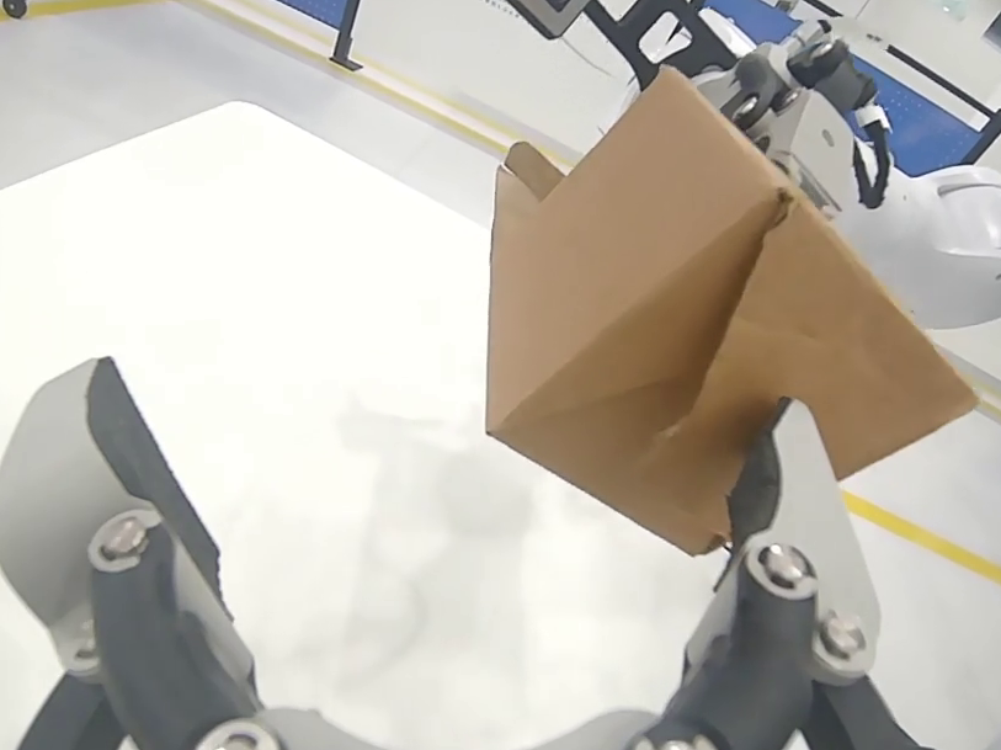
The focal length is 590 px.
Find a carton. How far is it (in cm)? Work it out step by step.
Location: (697, 307)
Edges: (530, 459), (820, 211)
Apparent span = √((820 - 530)² + (459 - 211)²) = 382 px
Real span ≈ 8.0 cm
Depth = focal length · real span / apparent span = 590 · 8.0 / 382 = 12.4 cm
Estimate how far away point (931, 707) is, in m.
1.344
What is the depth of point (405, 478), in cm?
38.7
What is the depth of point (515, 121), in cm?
300.9
